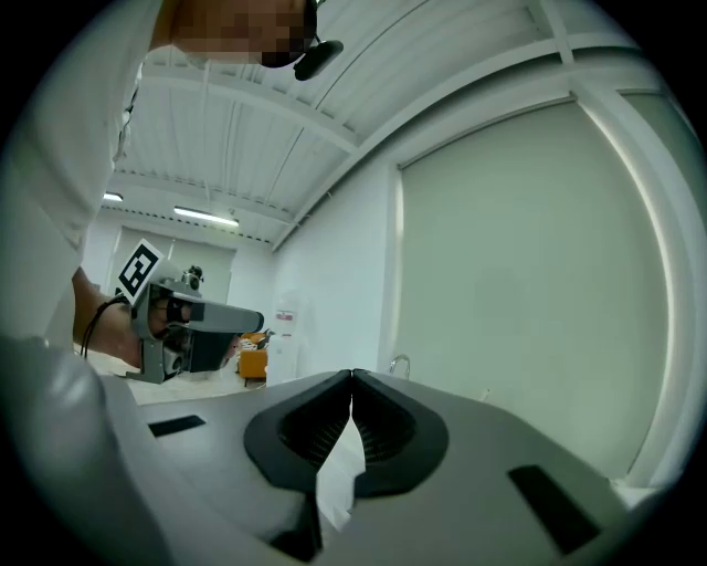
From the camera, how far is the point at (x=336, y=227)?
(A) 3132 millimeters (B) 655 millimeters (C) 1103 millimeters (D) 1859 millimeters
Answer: (D)
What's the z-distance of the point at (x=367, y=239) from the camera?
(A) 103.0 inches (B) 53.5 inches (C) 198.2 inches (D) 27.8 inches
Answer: (B)
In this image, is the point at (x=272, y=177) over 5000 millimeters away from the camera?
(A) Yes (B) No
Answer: (B)
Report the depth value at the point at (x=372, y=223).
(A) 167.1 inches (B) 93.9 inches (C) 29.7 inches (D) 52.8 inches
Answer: (D)
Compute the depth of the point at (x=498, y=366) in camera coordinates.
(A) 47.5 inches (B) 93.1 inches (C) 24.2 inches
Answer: (C)
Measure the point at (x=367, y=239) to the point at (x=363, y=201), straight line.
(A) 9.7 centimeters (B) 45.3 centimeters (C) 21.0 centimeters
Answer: (B)
